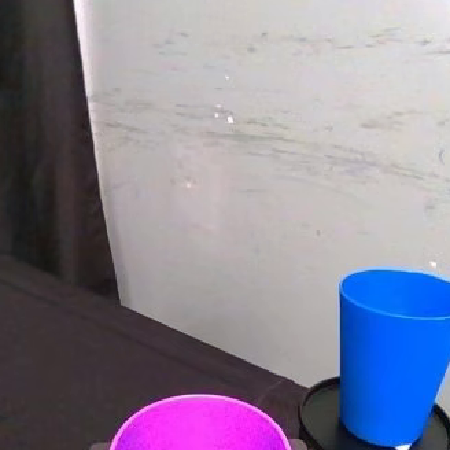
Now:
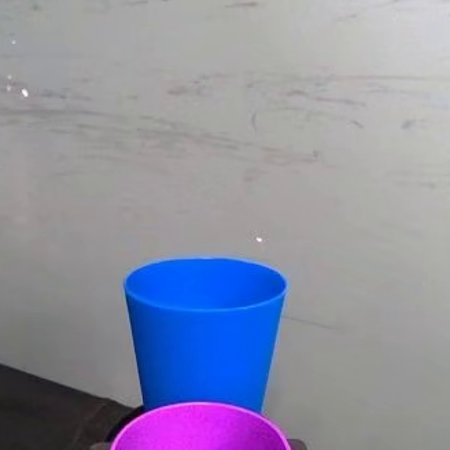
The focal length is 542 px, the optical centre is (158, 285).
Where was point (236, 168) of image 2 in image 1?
[419, 196]
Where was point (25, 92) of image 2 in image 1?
[230, 119]
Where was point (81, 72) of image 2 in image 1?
[283, 104]
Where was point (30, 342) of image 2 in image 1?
[201, 336]
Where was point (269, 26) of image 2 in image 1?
out of view
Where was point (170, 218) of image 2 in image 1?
[349, 237]
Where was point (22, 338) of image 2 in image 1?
[194, 332]
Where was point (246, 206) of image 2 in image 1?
[424, 232]
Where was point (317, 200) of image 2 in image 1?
out of view
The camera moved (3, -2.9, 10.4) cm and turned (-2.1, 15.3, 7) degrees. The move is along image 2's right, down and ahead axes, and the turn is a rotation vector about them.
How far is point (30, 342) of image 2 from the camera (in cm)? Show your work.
Same point in image 1: (201, 336)
Lens distortion: small
Corrected for the turn = (201, 336) rotated by (2.1, -15.3, -7) degrees = (60, 320)
Parallax in x = 60 - 30 = 30 px
Pixels from centre = 60 - 158 = -98 px
Depth = (focal length · move right - pixels from centre · move ahead) / parallax = (542 · 3 - (-98) · 10.4) / 30 = (1626 - (-1019.2)) / 30 = 2645.2 / 30 = 88.2 cm
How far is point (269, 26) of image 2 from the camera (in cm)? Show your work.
Same point in image 1: out of view, so can't triangulate
Depth by eye ≈ 50.4 cm
